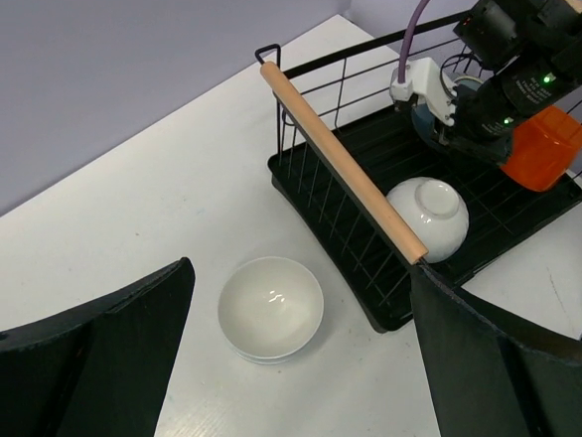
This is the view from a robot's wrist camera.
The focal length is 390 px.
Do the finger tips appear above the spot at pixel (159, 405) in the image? yes
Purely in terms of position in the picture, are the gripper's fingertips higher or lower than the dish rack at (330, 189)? lower
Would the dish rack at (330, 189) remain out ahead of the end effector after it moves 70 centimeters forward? no
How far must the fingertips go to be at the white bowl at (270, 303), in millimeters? approximately 339 millimeters
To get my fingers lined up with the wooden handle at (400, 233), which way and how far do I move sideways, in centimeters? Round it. right 7 centimeters
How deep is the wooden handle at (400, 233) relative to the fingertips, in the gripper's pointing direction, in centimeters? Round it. approximately 12 centimeters
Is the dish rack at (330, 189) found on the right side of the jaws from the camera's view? yes
